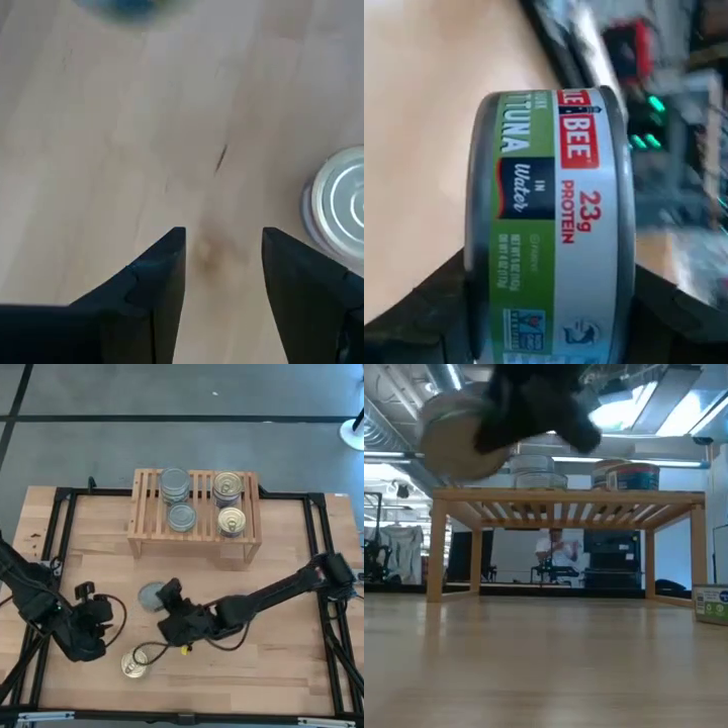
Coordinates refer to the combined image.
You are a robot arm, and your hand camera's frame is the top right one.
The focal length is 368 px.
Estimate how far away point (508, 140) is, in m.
0.084
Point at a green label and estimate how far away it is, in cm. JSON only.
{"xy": [543, 224], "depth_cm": 7.6}
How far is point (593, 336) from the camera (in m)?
0.078
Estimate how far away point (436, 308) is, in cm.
6.7
